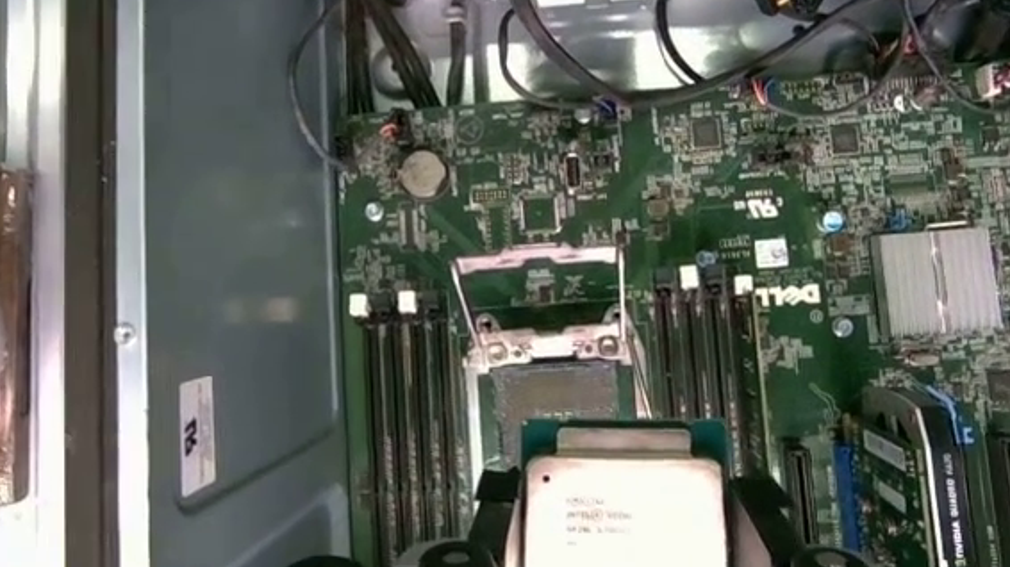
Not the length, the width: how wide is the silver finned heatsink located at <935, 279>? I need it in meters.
Around 0.046 m.

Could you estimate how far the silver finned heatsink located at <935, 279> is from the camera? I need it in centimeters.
Around 28.1 cm.

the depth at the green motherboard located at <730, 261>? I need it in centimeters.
Around 29.8 cm.

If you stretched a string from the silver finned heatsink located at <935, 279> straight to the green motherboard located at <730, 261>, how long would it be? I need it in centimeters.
Around 8.1 cm.

